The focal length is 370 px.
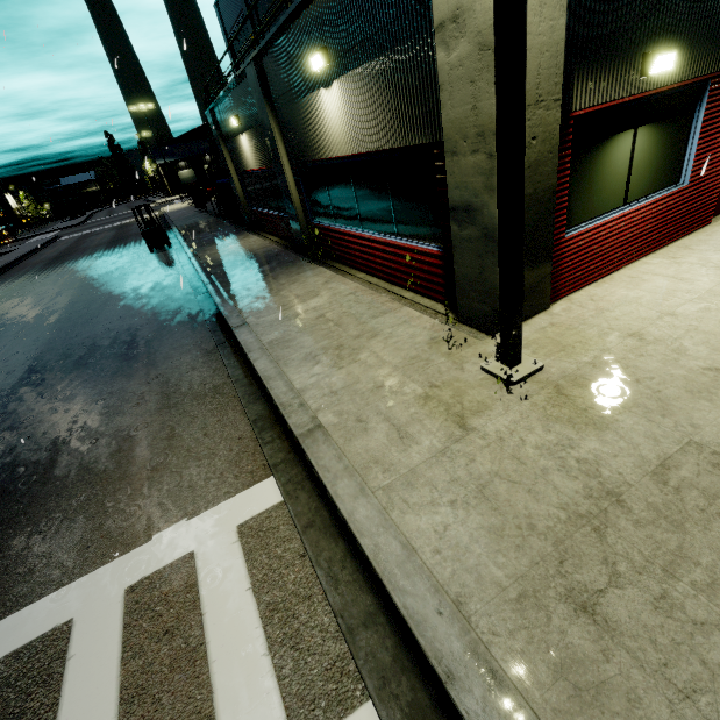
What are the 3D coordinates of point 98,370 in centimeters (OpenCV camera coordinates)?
(-548, 22, 785)

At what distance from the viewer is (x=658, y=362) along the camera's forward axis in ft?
13.4

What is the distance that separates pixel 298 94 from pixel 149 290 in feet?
26.9

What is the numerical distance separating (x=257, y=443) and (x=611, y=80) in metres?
6.50

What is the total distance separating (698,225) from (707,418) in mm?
5904

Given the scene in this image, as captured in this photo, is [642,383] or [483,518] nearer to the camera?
[483,518]

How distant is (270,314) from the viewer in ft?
25.5

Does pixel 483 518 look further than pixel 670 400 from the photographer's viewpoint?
No

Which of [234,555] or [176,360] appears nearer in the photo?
[234,555]

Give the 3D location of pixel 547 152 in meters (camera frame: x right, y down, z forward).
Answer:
(2.24, -2.48, 4.42)

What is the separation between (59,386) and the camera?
24.8ft

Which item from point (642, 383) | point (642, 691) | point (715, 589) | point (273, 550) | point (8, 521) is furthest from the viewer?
point (8, 521)

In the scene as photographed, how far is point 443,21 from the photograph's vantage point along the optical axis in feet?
13.3

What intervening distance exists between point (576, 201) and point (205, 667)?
6861mm

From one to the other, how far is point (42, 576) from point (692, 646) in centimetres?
532

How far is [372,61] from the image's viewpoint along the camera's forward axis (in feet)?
18.6

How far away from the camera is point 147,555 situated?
145 inches

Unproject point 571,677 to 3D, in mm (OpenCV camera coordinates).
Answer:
(1184, 1775, 2084)

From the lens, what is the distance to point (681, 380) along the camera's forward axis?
3.78 meters

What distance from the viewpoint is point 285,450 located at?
444cm

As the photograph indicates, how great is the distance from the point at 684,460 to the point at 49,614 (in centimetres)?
565

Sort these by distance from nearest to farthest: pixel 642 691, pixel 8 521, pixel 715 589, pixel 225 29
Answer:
1. pixel 642 691
2. pixel 715 589
3. pixel 8 521
4. pixel 225 29

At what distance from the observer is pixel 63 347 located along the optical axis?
9599 mm
